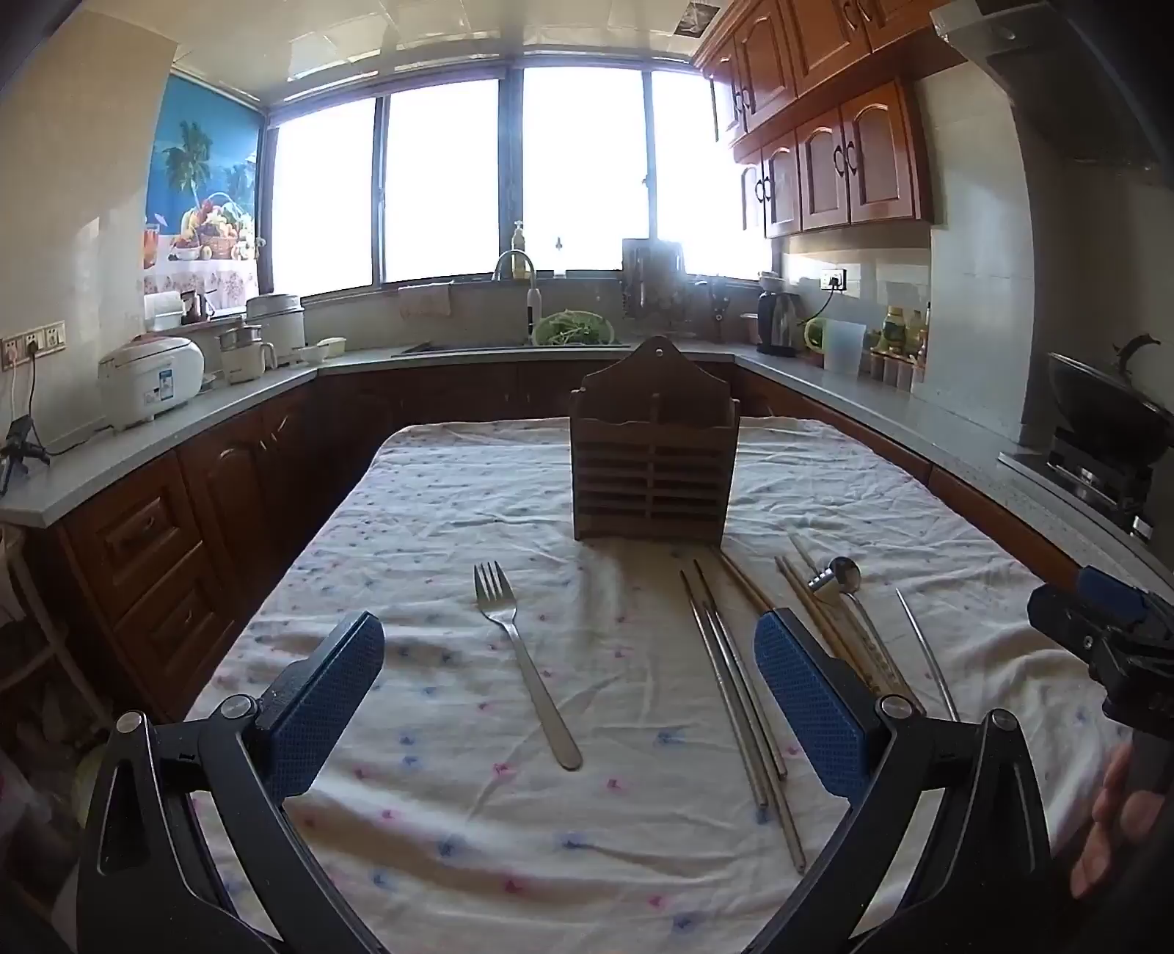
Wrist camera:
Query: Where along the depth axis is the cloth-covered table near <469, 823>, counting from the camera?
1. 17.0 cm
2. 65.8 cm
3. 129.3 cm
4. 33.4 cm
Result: 1
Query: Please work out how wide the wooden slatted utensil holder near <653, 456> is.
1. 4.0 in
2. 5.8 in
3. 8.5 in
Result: 2
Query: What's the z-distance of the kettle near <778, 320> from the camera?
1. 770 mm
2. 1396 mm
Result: 2
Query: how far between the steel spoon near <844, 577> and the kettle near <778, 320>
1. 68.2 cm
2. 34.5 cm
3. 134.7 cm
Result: 3
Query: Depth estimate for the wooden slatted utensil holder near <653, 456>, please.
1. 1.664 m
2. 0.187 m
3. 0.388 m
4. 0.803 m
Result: 3
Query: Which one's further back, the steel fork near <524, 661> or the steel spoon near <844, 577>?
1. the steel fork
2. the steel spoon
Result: 2
